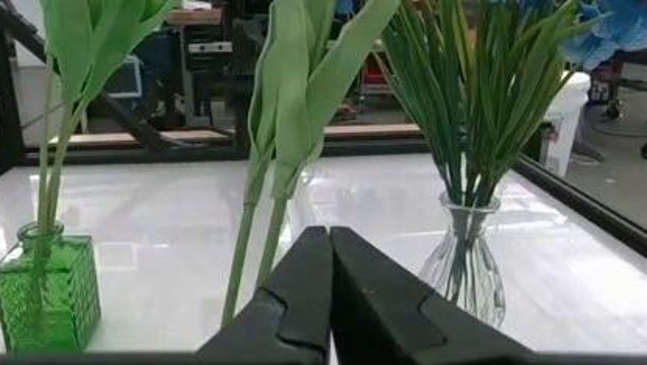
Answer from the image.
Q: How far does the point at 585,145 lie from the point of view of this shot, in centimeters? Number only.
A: 357.8
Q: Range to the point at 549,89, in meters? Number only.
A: 0.281
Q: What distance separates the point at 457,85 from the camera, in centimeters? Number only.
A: 29.6
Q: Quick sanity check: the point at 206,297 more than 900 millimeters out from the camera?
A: no
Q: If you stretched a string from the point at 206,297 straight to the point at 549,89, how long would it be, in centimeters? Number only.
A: 29.7
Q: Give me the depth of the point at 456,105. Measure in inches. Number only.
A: 11.9
